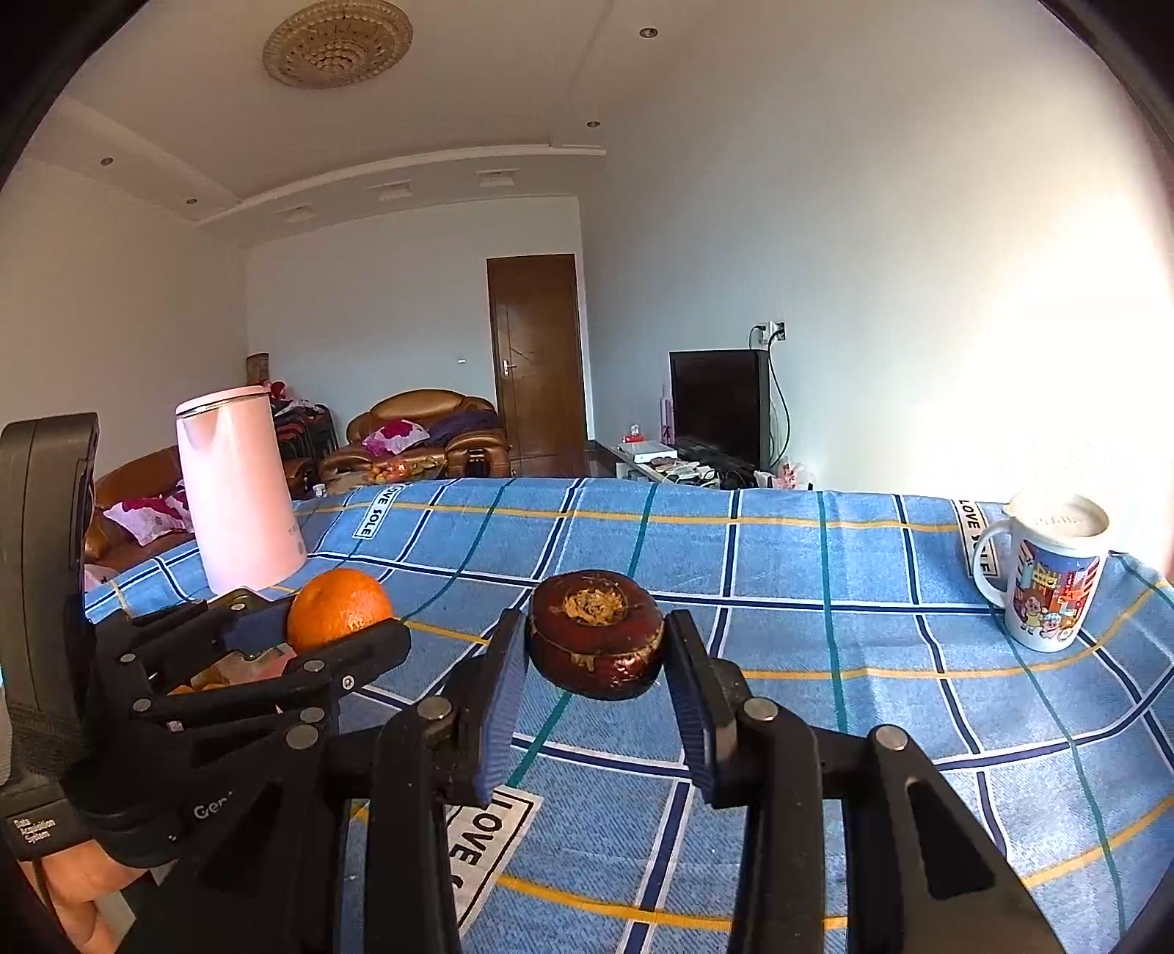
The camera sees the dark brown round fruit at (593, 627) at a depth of 0.11 m.
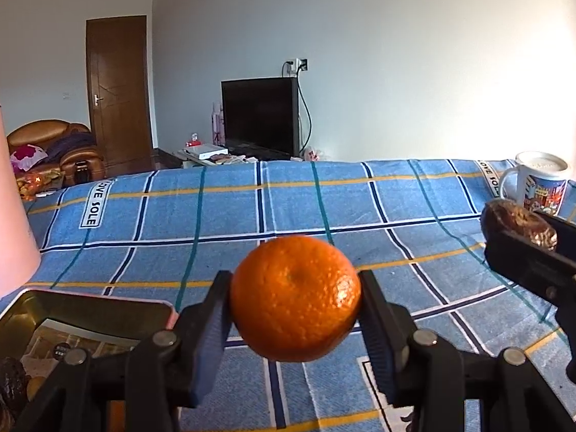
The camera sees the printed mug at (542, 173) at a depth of 0.33 m.
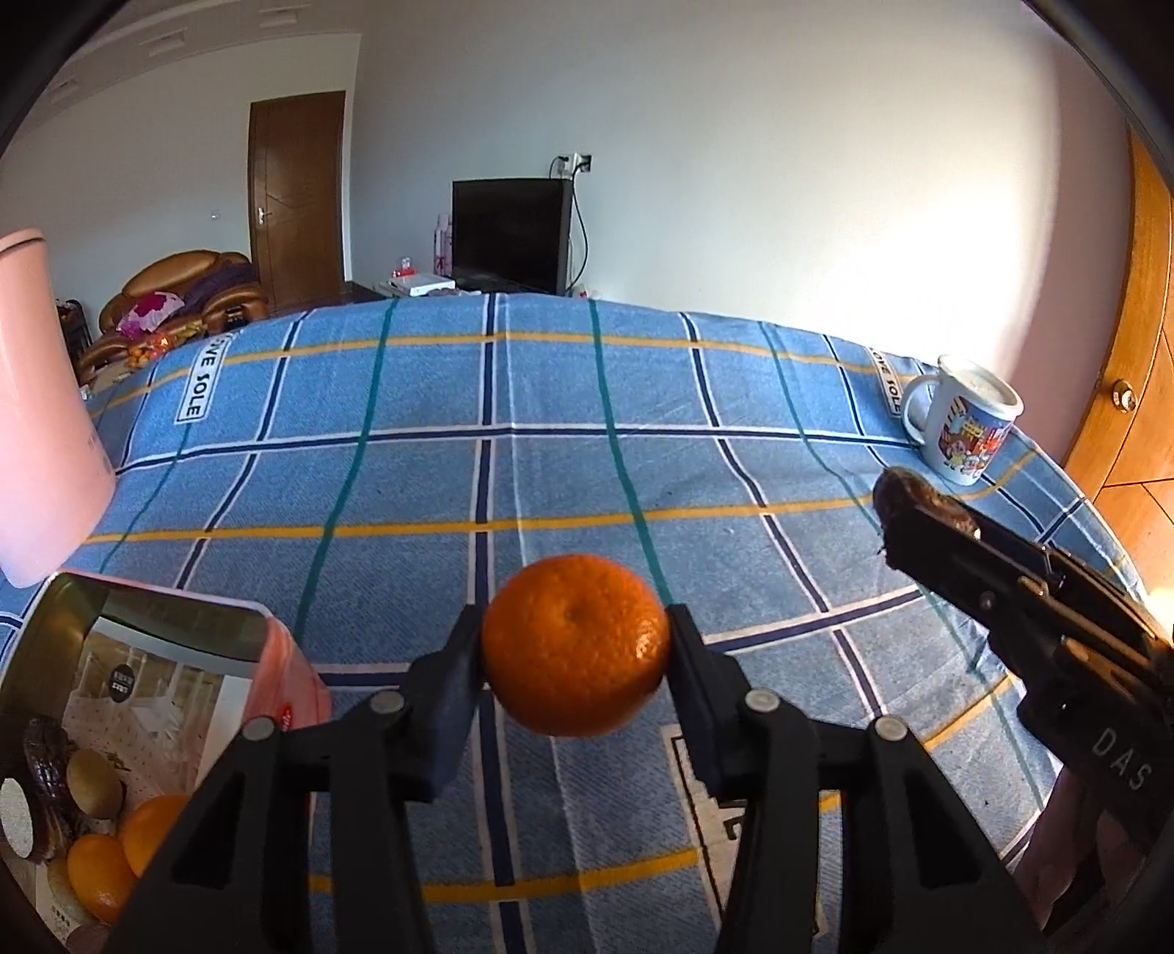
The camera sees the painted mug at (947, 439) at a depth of 0.29 m.
